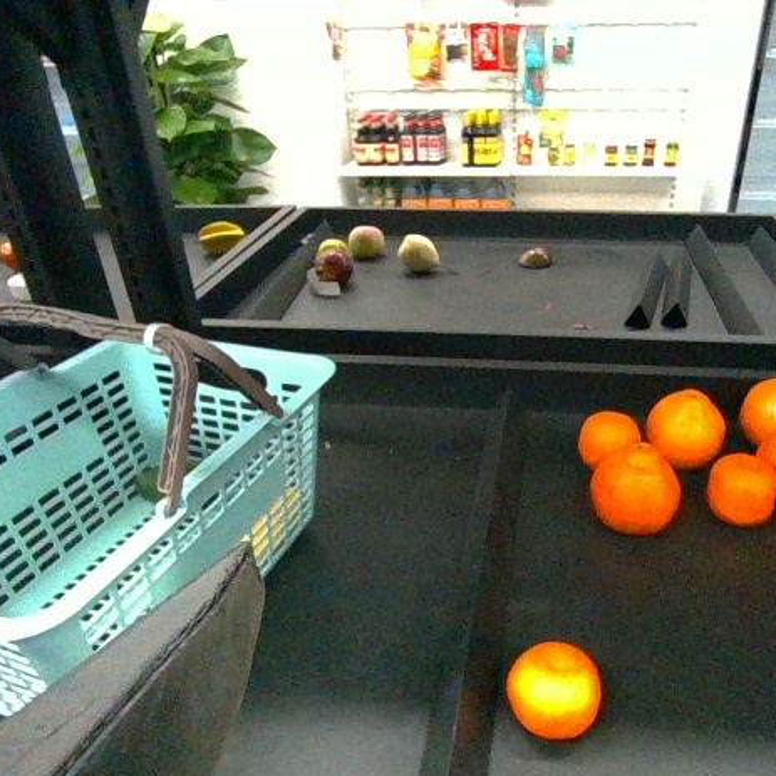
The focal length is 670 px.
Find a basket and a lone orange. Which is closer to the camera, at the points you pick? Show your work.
Basket: pixel (32, 505), depth ≈ 65.4 cm
Lone orange: pixel (552, 688), depth ≈ 51.0 cm
Depths: 51.0 < 65.4
Closer: lone orange
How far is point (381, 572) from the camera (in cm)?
68.4
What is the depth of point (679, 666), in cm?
58.0
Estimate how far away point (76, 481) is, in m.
0.696
